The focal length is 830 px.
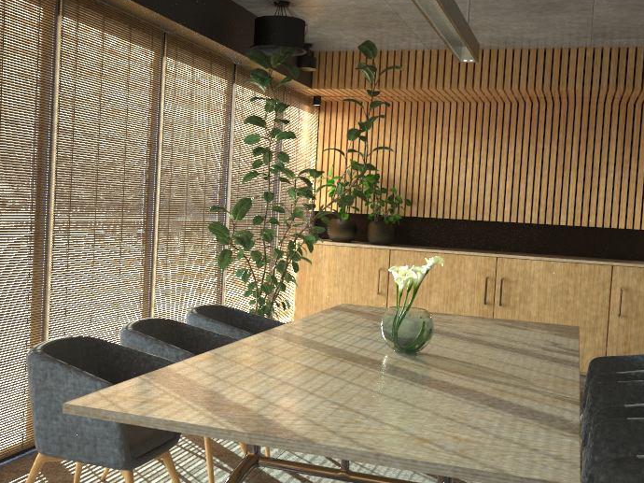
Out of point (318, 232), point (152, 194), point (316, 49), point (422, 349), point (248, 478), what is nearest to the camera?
point (422, 349)

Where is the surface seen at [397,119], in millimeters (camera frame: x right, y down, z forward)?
(940, -1540, 10518)

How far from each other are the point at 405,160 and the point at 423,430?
7.70m

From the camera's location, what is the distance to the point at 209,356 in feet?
13.6

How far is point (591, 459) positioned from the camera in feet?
12.5

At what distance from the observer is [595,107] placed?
32.3ft

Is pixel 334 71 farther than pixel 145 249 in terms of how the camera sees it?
Yes

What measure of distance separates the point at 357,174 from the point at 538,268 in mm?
2681

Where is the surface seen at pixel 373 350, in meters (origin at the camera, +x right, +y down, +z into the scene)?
(0.29, 0.61, 4.64)

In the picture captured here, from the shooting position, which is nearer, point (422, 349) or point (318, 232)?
point (422, 349)

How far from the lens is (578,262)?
9.35m

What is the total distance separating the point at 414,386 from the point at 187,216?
13.1 ft

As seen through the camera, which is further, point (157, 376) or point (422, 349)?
point (422, 349)

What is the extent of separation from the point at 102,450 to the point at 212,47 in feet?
14.4

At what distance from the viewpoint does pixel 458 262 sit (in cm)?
974

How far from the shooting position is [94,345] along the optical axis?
14.7 feet

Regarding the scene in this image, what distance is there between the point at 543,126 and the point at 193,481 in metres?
6.69

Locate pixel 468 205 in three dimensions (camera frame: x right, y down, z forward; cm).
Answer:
(178, -45, 1029)

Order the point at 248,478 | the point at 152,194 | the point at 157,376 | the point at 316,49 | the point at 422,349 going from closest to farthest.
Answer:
the point at 157,376 → the point at 422,349 → the point at 248,478 → the point at 152,194 → the point at 316,49

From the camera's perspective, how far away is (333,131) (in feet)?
35.3

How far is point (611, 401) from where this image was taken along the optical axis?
463cm

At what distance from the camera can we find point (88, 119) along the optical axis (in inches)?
224

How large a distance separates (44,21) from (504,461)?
13.1 feet
